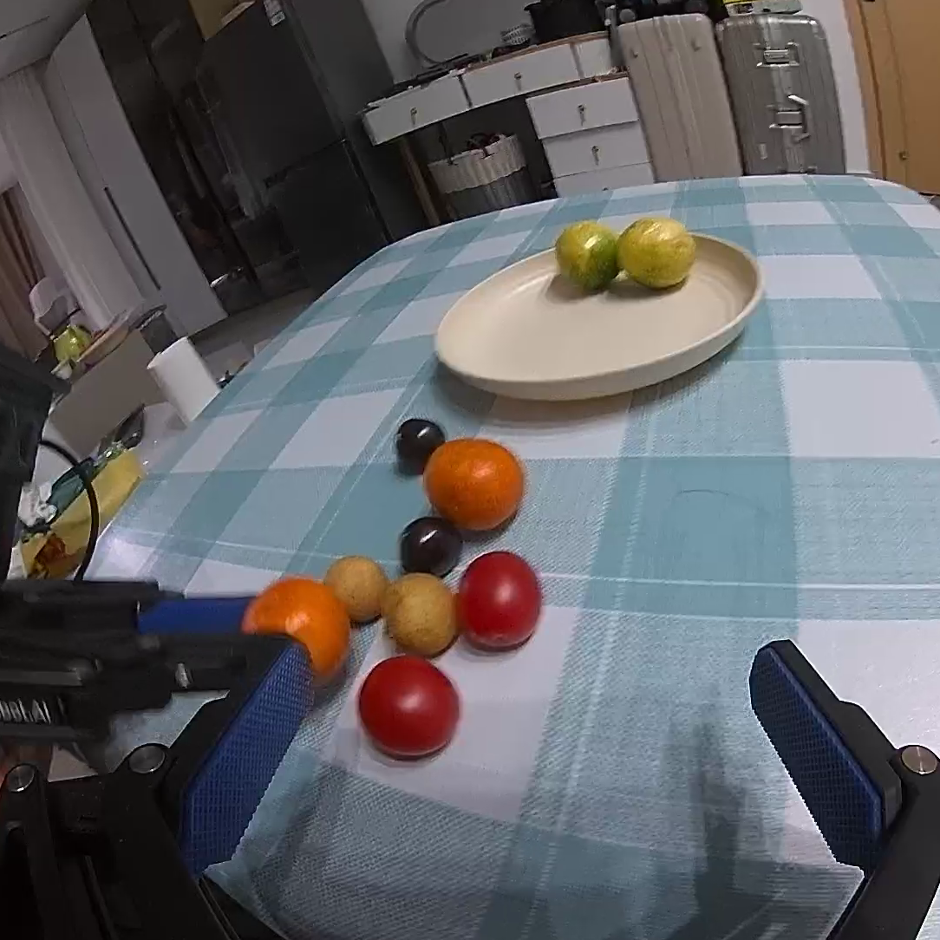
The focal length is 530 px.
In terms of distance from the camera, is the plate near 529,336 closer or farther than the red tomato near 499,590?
Farther.
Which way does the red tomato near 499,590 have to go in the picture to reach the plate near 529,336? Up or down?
Up.
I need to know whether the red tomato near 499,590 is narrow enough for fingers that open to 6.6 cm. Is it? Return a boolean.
True
